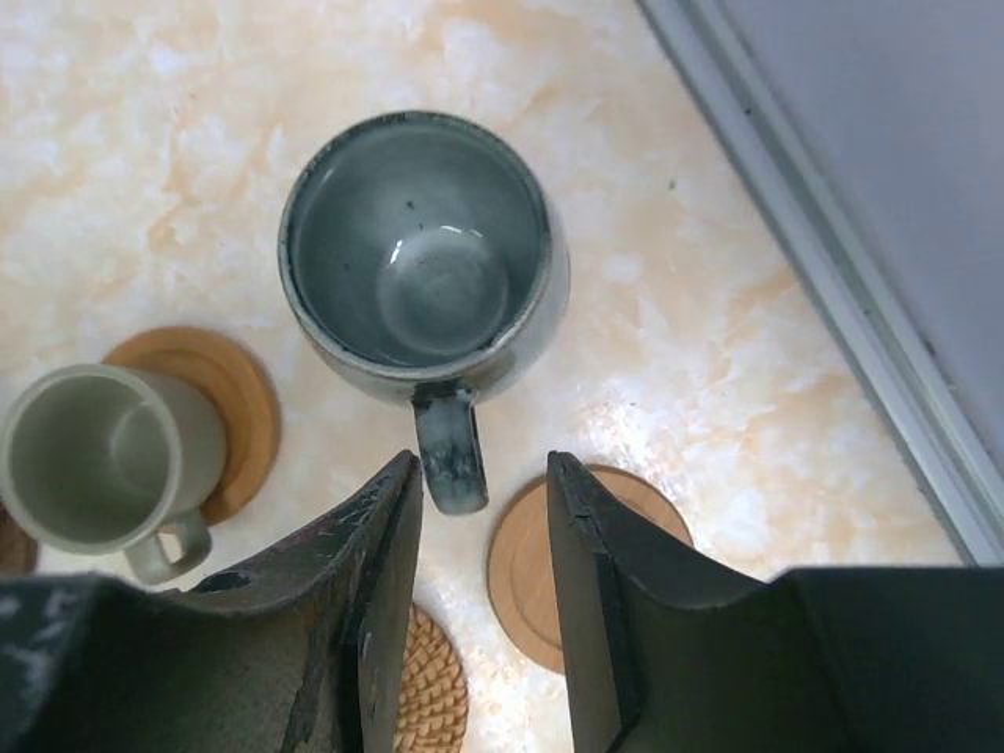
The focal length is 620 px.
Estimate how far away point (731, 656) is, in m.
0.046
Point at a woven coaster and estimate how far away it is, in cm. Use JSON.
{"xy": [433, 686], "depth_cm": 26.0}
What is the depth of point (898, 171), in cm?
25.1
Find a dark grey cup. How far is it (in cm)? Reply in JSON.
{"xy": [424, 258], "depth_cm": 25.4}
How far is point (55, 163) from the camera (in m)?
0.278
